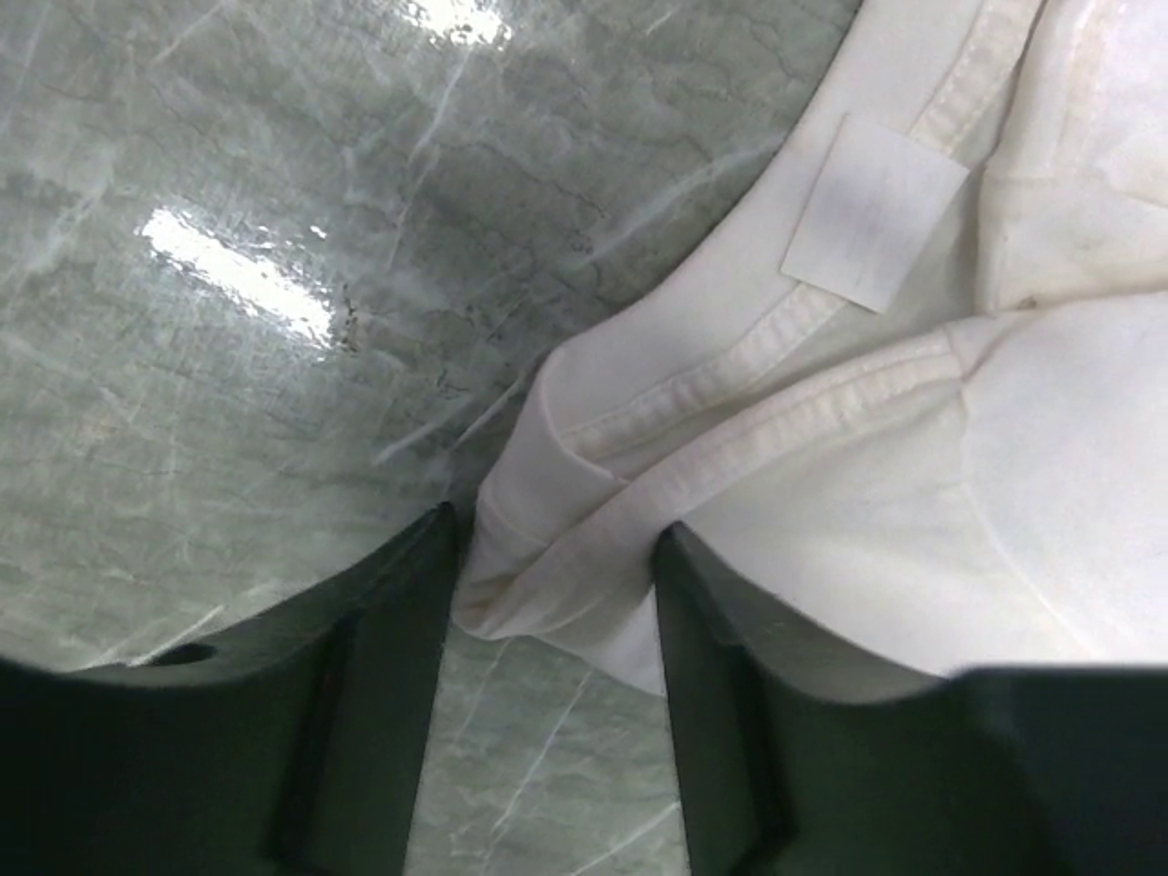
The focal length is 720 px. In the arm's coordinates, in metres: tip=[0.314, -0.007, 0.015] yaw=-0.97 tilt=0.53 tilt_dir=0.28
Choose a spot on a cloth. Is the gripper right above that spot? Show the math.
Cloth: pixel (679, 400)
Where the gripper would land: (553, 527)
Gap right in the picture ≈ 0.026 m
Gap up in the picture ≈ 0.026 m
Picture right, in the arm's axes = (cos(yaw), sin(yaw)) = (cos(-0.97), sin(-0.97)) = (0.565, -0.825)
Picture up, in the arm's axes = (-sin(yaw), cos(yaw)) = (0.825, 0.565)
Move = gap right × picture right + gap up × picture up = 0.026 × (0.565, -0.825) + 0.026 × (0.825, 0.565) = (0.036, -0.007) m
New position = tip + move = (0.314, -0.007) + (0.036, -0.007) = (0.350, -0.014) m
Length of the move = √(0.036² + (-0.007)²) = 0.037 m
Lined up (within 0.02 m)? 0.037 ≥ 0.02, so no
